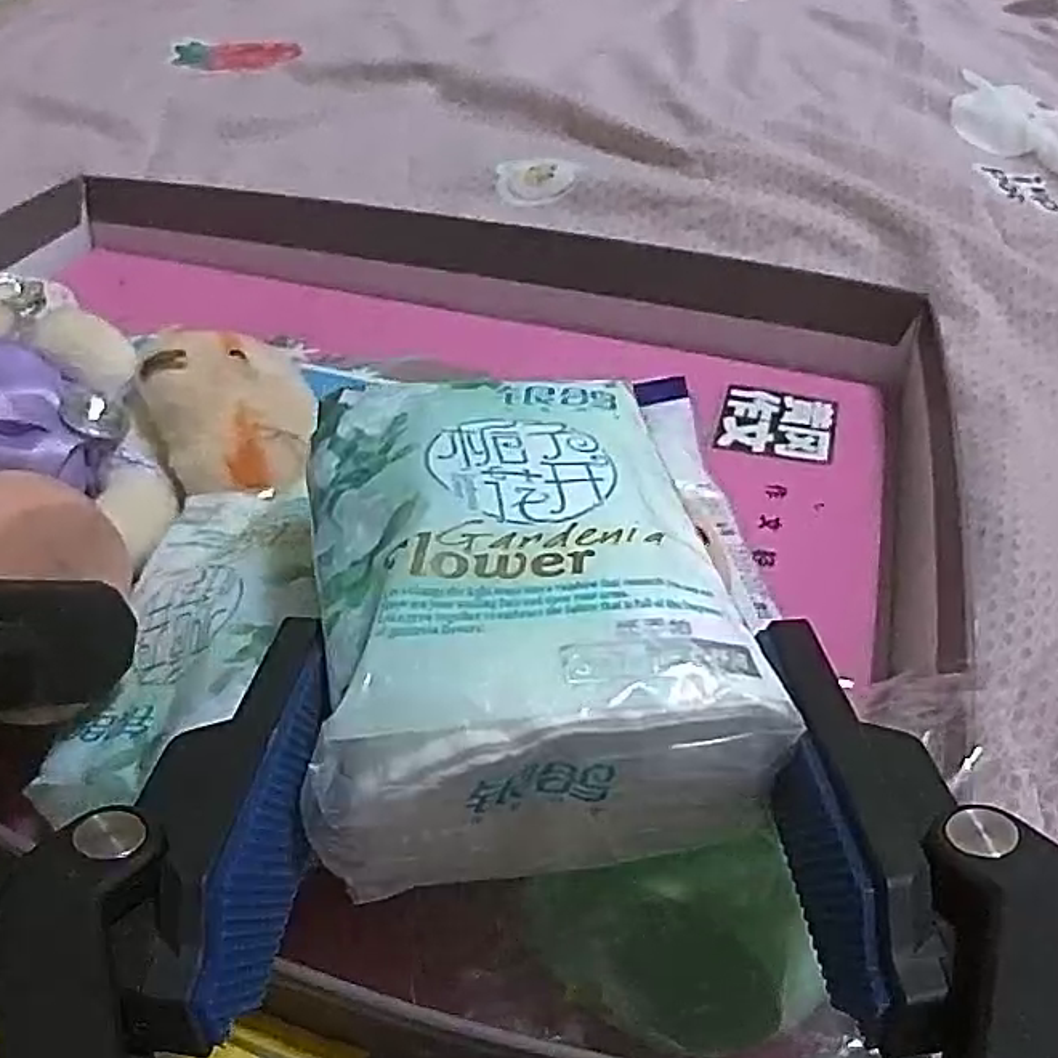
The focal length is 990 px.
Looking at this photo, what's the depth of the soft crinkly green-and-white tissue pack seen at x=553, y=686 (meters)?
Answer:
The soft crinkly green-and-white tissue pack seen at x=553, y=686 sits about 0.094 meters away.
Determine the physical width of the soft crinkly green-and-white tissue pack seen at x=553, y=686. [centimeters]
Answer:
My estimate is 4.4 centimeters.
